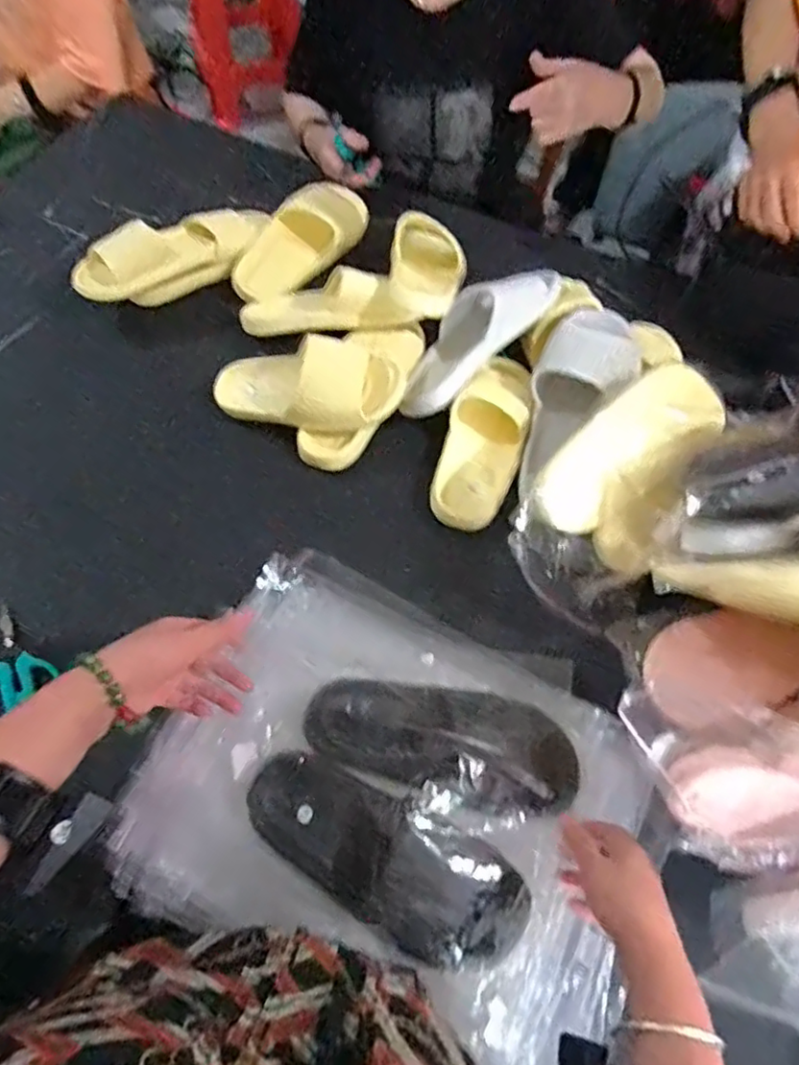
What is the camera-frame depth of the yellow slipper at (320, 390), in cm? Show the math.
Edge pixels: (220, 371), (400, 398)
True span parallel to the image plane ~ 22.1 cm
Apparent span = sqrt((400 - 220)**2 + (398 - 371)**2) = 182 px
Focal length ~ 620 px
Distance = focal length * true span / apparent span = 620 * 22.1 / 182 = 75.3 cm
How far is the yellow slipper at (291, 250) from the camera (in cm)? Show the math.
Edge pixels: (237, 295), (354, 192)
True span parallel to the image plane ~ 22.3 cm
Apparent span = sqrt((354 - 237)**2 + (295 - 192)**2) = 156 px
Distance = focal length * true span / apparent span = 620 * 22.3 / 156 = 88.6 cm
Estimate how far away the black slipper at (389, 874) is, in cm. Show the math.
Edge pixels: (246, 797), (521, 936)
True span parallel to the image plane ~ 26.7 cm
Apparent span = sqrt((521 - 246)**2 + (936 - 797)**2) = 308 px
Distance = focal length * true span / apparent span = 620 * 26.7 / 308 = 53.7 cm
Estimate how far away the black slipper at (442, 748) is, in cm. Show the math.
Edge pixels: (303, 731), (579, 765)
True span parallel to the image plane ~ 25.6 cm
Apparent span = sqrt((579 - 303)**2 + (765 - 731)**2) = 278 px
Distance = focal length * true span / apparent span = 620 * 25.6 / 278 = 57.1 cm
